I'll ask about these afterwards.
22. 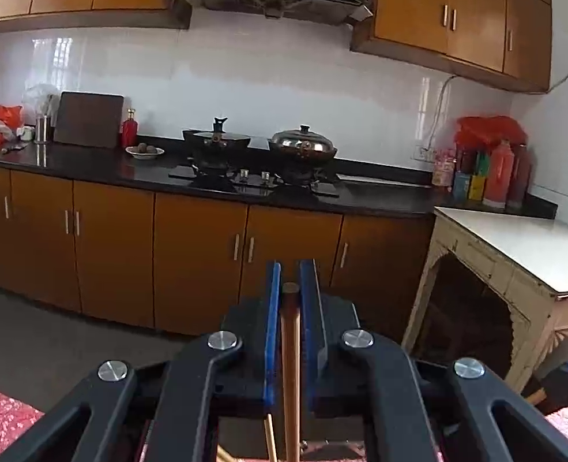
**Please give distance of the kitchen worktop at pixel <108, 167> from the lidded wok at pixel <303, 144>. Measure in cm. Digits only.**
87

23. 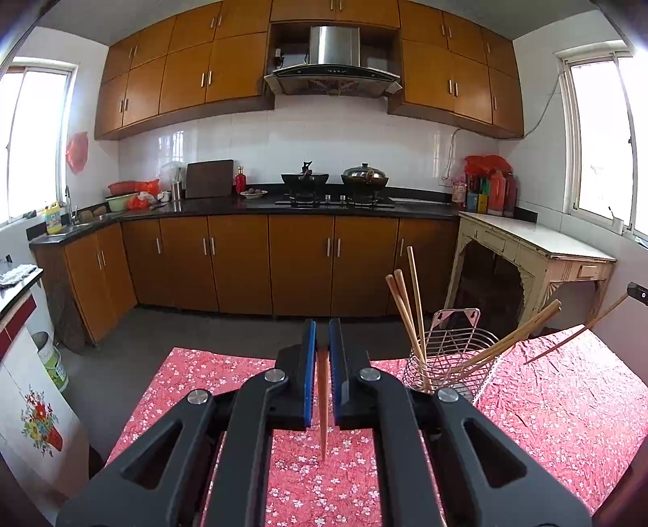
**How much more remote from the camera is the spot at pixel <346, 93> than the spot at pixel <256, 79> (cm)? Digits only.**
31

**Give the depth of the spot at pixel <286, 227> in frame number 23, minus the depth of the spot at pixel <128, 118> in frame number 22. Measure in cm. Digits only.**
-29

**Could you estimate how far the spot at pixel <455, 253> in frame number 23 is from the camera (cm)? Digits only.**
148

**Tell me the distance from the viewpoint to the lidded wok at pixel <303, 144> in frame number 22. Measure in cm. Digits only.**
150

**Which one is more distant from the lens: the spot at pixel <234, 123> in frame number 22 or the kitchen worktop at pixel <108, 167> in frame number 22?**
spot at pixel <234, 123> in frame number 22

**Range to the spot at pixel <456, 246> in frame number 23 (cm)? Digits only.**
145

